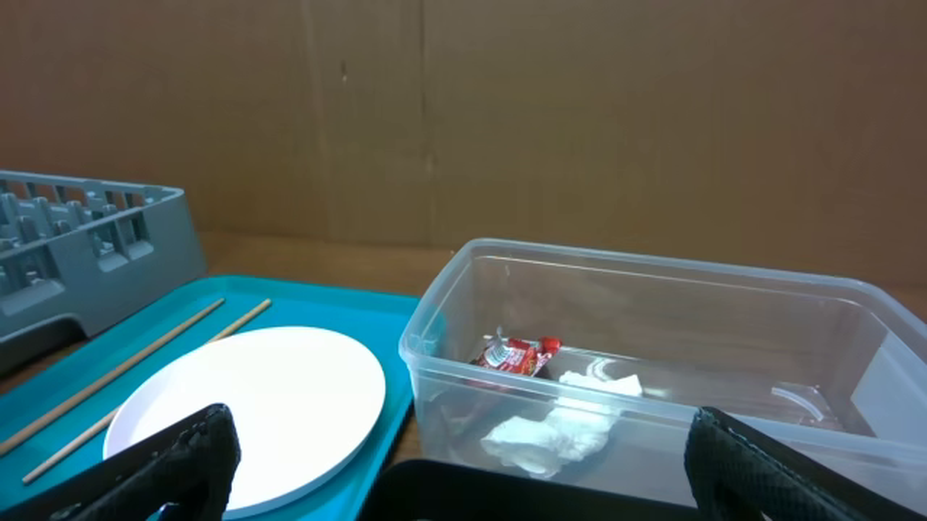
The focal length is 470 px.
Distance from the fingertips to the plate seen at x=297, y=381: 317 mm.
From the end effector fingertips to the teal tray seen at x=368, y=316 it is 397 mm.
